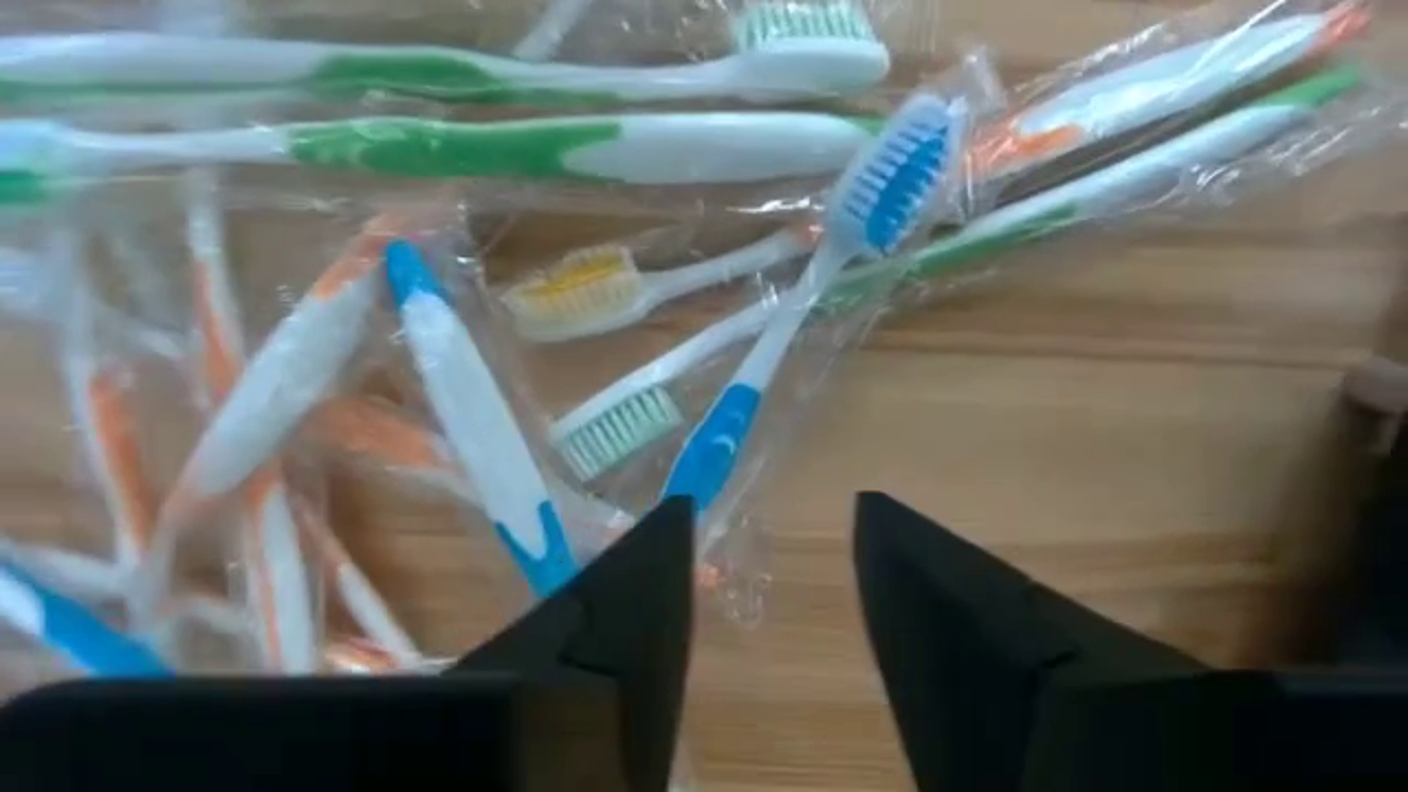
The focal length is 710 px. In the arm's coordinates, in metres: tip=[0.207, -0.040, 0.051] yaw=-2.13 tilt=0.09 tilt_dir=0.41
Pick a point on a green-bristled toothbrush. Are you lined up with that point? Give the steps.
Green-bristled toothbrush: at (808, 51)
Where the gripper would land: (780, 385)
Gap right in the image ≈ 0.004 m
Gap up in the image ≈ 0.073 m
Image right, in the arm's axes = (cos(yaw), sin(yaw)) = (cos(-2.13), sin(-2.13)) = (-0.531, -0.848)
Image up, in the arm's axes = (-sin(yaw), cos(yaw)) = (0.848, -0.531)
Move = gap right · image right + gap up · image up = 0.004 · (-0.531, -0.848) + 0.073 · (0.848, -0.531) = (0.060, -0.042) m
Goal = tip + move = (0.207, -0.040) + (0.060, -0.042) = (0.267, -0.082) m
Length of the move = √(0.060² + (-0.042)²) = 0.073 m
Lined up (within 0.02 m)? 0.073 ≥ 0.02, so no
